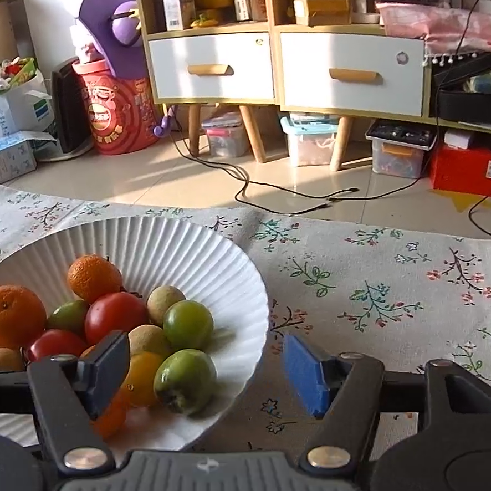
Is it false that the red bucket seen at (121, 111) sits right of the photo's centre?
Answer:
yes
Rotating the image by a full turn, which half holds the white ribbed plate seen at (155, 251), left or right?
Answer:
left
